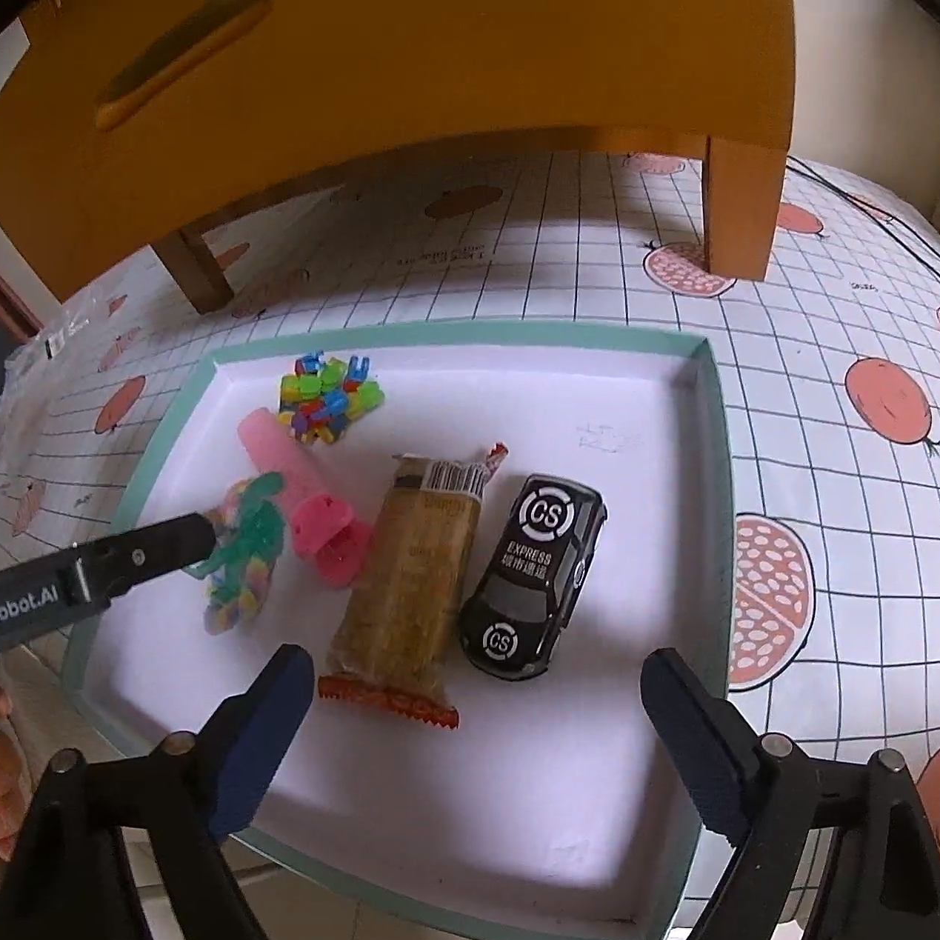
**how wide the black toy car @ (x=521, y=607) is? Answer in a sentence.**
Width-wise, the black toy car @ (x=521, y=607) comes in at 32 millimetres.

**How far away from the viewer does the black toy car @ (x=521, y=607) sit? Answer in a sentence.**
As far as I can tell, the black toy car @ (x=521, y=607) is 143 millimetres from the camera.

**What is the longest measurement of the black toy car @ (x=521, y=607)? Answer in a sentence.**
Tip to tip, the black toy car @ (x=521, y=607) measures about 71 millimetres.

